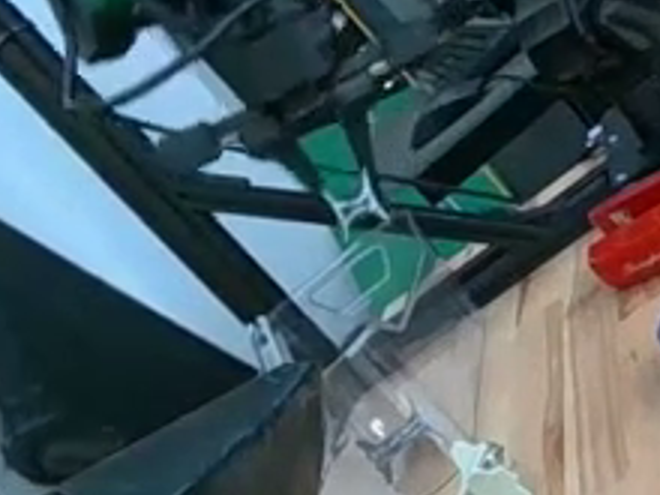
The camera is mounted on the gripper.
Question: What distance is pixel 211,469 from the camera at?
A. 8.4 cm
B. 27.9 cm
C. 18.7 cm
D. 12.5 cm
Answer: A. 8.4 cm

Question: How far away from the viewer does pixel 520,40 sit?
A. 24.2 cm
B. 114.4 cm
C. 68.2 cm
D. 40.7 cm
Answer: C. 68.2 cm

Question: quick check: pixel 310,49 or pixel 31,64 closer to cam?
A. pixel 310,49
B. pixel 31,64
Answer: A. pixel 310,49

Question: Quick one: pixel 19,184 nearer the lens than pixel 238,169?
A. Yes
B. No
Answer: B. No

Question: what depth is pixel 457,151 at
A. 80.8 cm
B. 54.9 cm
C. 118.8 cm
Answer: C. 118.8 cm

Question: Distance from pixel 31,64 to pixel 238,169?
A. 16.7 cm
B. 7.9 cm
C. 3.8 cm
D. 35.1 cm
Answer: A. 16.7 cm

